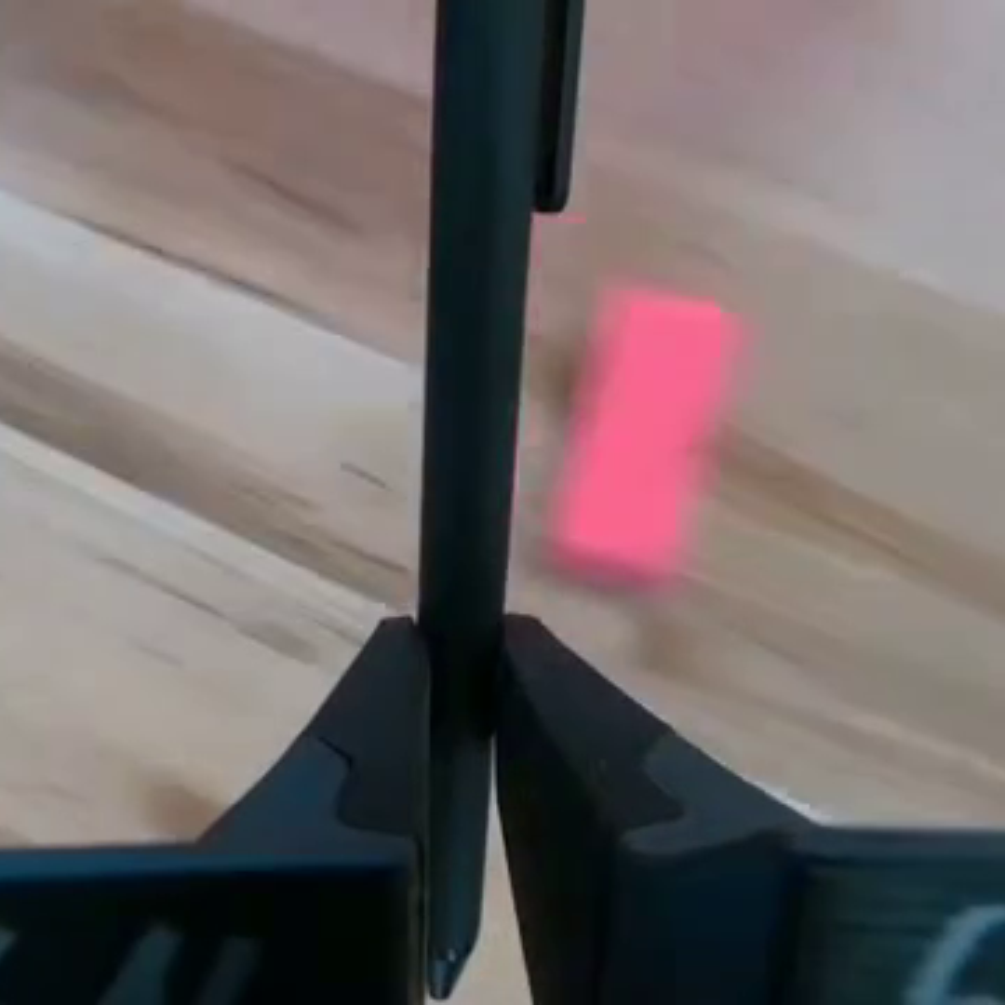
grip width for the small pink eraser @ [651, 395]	2.2 centimeters
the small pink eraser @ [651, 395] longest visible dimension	5.0 centimeters
